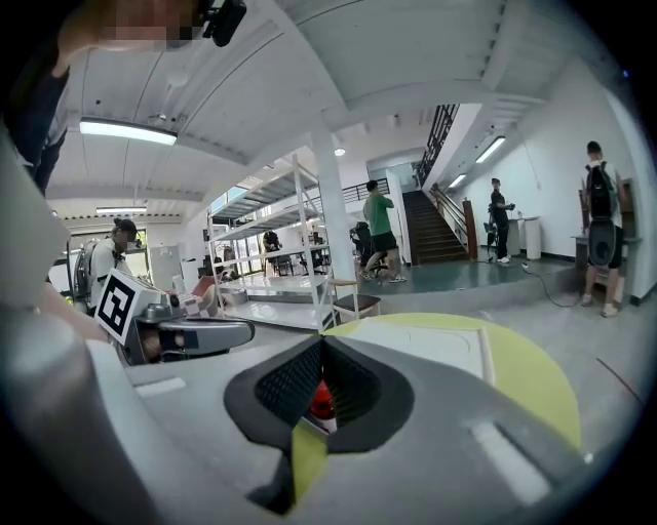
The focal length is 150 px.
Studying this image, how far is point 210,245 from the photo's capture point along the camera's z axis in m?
2.281

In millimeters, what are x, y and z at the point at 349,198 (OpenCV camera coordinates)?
(1116, -2918, 7067)

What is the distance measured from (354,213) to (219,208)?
20.107ft

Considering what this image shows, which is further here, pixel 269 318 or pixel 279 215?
pixel 269 318

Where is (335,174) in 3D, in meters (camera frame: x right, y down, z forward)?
(0.114, -1.064, 1.805)

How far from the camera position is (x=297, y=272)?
509.0 centimetres

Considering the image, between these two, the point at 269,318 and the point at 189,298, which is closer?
the point at 189,298

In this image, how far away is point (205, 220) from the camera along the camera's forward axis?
15.768 ft

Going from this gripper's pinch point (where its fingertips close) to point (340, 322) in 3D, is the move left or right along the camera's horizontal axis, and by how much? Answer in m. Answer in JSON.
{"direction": "right", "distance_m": 0.181}

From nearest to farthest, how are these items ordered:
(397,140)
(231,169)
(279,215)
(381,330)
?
(381,330) → (279,215) → (231,169) → (397,140)

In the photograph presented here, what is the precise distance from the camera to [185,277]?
377.1 centimetres

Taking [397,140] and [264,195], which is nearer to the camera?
[264,195]

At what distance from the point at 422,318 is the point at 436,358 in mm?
281

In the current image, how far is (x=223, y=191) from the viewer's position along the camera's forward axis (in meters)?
2.876

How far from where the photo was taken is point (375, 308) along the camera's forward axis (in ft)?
4.732

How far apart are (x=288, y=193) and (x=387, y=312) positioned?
2089 millimetres

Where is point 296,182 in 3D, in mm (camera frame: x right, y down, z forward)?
(-300, -780, 1451)

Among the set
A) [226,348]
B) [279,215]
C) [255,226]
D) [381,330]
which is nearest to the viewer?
[226,348]

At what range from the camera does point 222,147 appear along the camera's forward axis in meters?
1.887

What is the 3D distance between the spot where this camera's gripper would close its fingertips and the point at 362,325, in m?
0.237

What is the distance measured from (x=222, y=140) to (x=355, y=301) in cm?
286.7

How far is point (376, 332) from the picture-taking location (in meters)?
0.278

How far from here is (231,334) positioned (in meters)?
0.147

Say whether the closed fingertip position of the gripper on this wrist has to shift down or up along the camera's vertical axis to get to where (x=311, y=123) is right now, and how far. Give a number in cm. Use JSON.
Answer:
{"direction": "up", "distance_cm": 195.3}

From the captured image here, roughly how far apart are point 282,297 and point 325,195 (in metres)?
1.821

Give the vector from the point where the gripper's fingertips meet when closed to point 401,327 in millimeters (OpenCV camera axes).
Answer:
(157, 82, 168)

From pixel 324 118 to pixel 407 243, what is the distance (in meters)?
2.851
